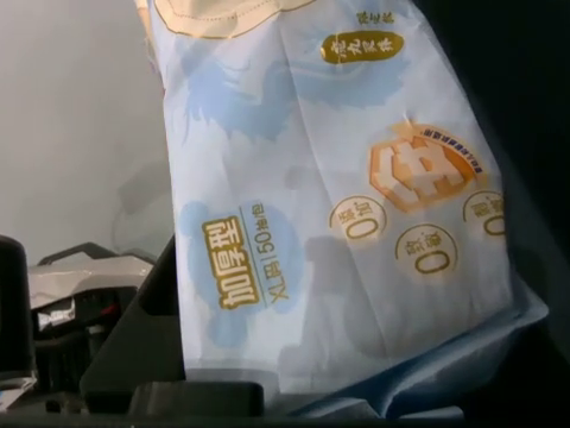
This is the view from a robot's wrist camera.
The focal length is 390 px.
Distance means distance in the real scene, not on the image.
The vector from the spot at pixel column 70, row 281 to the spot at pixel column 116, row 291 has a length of 10.8 centimeters.
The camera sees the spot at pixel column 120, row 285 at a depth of 89.9 centimeters.
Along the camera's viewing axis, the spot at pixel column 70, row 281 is 89.3 centimeters out.
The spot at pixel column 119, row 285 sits 89.9 centimeters from the camera.
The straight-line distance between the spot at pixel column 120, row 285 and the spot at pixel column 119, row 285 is 0.3 centimeters.
